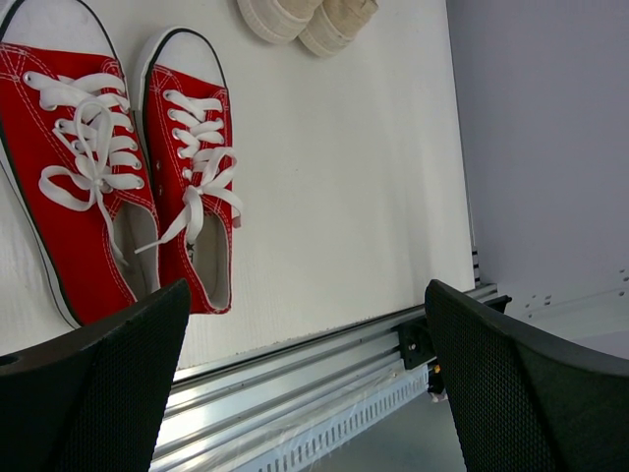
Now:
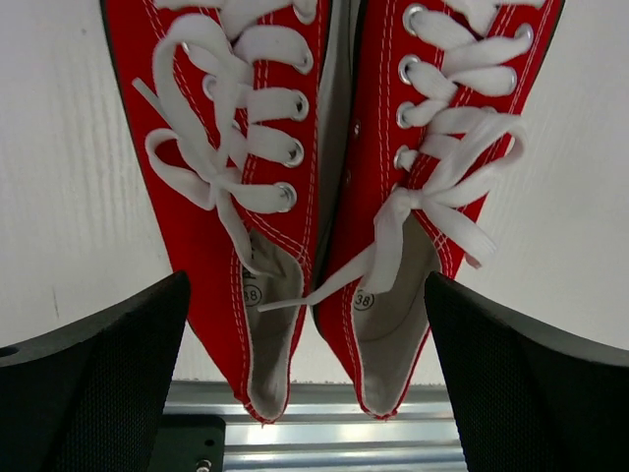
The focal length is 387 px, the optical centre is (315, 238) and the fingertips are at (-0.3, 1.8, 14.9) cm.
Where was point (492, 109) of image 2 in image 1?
[218, 148]
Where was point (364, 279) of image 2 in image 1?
[187, 227]
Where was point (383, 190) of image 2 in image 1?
[182, 186]
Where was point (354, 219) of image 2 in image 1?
[170, 204]
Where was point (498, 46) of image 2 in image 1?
[211, 124]
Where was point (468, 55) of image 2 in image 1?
[199, 128]
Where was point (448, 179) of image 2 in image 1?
[210, 176]
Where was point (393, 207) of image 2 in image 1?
[190, 190]
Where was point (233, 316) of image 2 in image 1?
[108, 268]
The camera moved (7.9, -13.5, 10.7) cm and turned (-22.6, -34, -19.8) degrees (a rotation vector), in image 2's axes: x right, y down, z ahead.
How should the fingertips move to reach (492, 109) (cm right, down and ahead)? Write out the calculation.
Same point in image 1: (218, 148)
Lens distortion: small
With the camera's turn undone = (218, 148) rotated by (22.6, 34, 19.8) degrees = (541, -45)
Parallax in y = -45 - 109 = -154 px
Pixels from centre = -45 - 238 = -283 px
Depth = (focal length · move down - pixels from centre · move ahead) / parallax = (387 · (-13.5) - (-283) · 10.7) / (-154) = (-5224.5 - (-3028.1)) / (-154) = -2196.4 / (-154) = 14.3 cm
Right of the camera = (x - centre x) · depth / focal length = (492 - 315) · 14.3 / 387 = 6.5 cm
Down from the camera = (y - centre y) · depth / focal length = (109 - 238) · 14.3 / 387 = -4.8 cm
Offset = (right, down, depth) - fingertips = (6.5, -4.8, 14.3) - (-0.3, 1.8, 14.9) = (6.8, -6.6, -0.6) cm
Would closing now pinch that exact spot? no
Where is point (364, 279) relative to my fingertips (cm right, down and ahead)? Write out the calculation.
Same point in image 1: (187, 227)
Lens distortion: small
With the camera's turn undone = (187, 227) rotated by (22.6, 34, 19.8) degrees = (464, 57)
Parallax in y = 57 - 279 = -222 px
Pixels from centre = 57 - 238 = -181 px
Depth = (focal length · move down - pixels from centre · move ahead) / parallax = (387 · (-13.5) - (-181) · 10.7) / (-222) = (-5224.5 - (-1936.7)) / (-222) = -3287.8 / (-222) = 14.8 cm
Right of the camera = (x - centre x) · depth / focal length = (364 - 315) · 14.8 / 387 = 1.9 cm
Down from the camera = (y - centre y) · depth / focal length = (279 - 238) · 14.8 / 387 = 1.6 cm
Offset = (right, down, depth) - fingertips = (1.9, 1.6, 14.8) - (-0.3, 1.8, 14.9) = (2.2, -0.2, -0.1) cm
Would closing now pinch that exact spot? maybe
